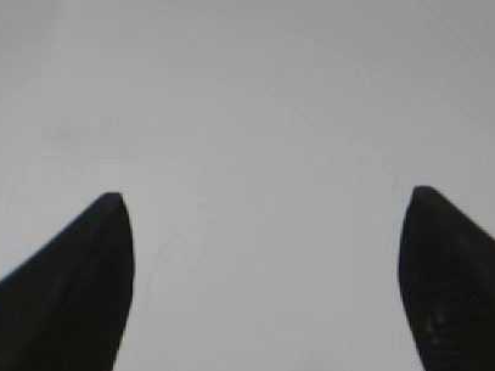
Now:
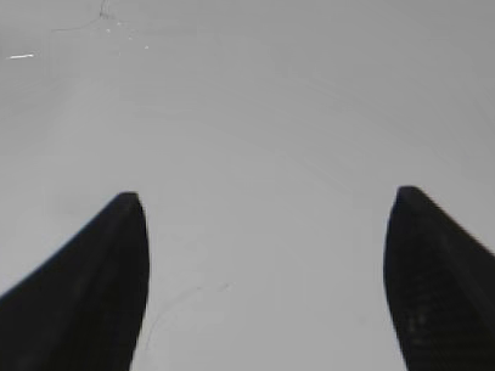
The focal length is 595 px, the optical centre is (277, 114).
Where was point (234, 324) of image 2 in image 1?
[231, 254]
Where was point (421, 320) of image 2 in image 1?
on the gripper
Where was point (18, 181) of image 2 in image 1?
[7, 103]
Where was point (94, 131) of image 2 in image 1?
[85, 50]
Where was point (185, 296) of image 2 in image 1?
[182, 225]
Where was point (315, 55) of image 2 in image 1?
out of view
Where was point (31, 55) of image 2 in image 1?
out of view
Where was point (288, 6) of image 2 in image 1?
out of view
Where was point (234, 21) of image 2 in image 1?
out of view
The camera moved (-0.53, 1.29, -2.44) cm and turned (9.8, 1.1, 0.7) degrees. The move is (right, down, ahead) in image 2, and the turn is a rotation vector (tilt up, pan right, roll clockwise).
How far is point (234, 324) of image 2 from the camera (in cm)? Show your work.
Same point in image 1: (231, 254)
Lens distortion: small
Without the rotation = (231, 254) rotated by (-9.8, -1.1, -0.7) degrees = (219, 368)
Parallax in y = 368 - 324 = 44 px
Pixels from centre = 368 - 114 = 254 px
Depth = (focal length · move down - pixels from centre · move ahead) / parallax = (595 · 1.29 - 254 · (-2.44)) / 44 = (767.55 - (-619.76)) / 44 = 1387.31 / 44 = 31.5 cm
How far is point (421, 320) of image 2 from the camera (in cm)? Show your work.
Same point in image 1: it moves with the camera, so can't triangulate
Estimated depth ≈ 10.0 cm
